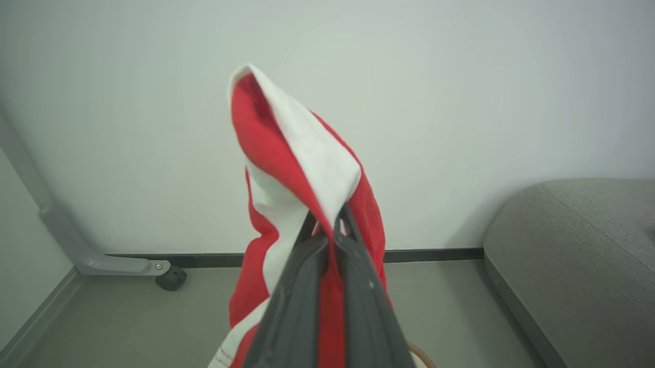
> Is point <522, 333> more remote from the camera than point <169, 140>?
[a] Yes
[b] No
a
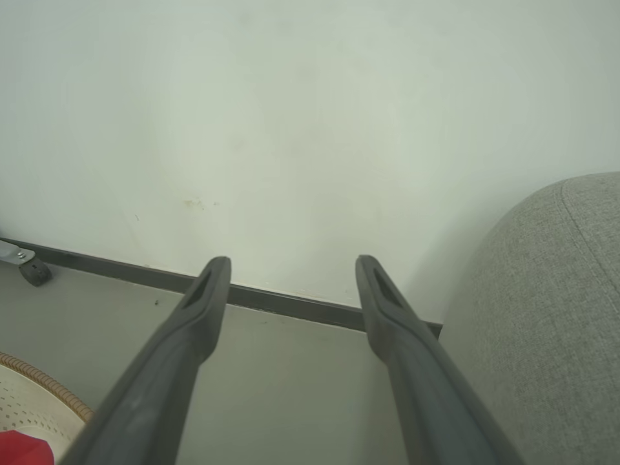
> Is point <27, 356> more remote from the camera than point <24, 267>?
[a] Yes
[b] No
b
